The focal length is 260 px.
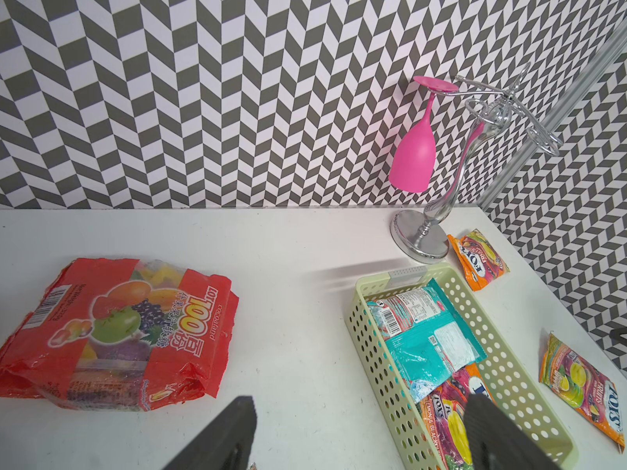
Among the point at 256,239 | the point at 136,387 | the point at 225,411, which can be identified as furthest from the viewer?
the point at 256,239

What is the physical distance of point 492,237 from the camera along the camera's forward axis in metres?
0.737

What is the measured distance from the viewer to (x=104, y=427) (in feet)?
0.916

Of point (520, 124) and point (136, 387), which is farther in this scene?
point (520, 124)

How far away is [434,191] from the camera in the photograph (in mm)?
718

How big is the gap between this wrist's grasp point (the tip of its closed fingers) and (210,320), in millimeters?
260

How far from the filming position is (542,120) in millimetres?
661

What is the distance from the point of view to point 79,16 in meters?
0.313

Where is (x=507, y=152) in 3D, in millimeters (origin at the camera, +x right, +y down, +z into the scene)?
(561, -222, 710)

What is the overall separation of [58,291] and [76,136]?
0.623 feet

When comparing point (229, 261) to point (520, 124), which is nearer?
point (229, 261)

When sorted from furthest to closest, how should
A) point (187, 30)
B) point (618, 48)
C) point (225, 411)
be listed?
point (618, 48) > point (187, 30) > point (225, 411)

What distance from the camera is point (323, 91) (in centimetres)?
43.1

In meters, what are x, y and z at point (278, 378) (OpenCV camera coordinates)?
(-0.043, 0.176, 0.341)

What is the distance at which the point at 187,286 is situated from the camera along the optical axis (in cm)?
33.6

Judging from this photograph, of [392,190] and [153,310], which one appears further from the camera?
[392,190]

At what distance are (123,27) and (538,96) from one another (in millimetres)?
797

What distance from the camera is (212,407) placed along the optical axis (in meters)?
0.307

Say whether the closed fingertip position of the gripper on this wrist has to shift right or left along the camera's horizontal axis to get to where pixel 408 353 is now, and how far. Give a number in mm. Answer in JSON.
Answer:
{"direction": "right", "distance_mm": 117}

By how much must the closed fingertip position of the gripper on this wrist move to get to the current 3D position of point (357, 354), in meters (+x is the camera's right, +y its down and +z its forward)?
(0.058, 0.115, 0.294)

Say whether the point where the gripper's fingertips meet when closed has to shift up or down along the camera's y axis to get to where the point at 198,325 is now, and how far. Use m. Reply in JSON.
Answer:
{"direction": "down", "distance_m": 0.040}

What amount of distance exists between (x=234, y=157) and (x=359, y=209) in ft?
1.021

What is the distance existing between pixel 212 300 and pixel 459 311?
398 millimetres

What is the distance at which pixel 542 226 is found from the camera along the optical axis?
72.1 centimetres

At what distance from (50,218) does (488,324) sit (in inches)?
26.68

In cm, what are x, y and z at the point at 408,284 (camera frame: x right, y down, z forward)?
(16.5, 8.0, 43.2)

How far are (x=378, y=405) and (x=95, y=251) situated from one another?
0.443m
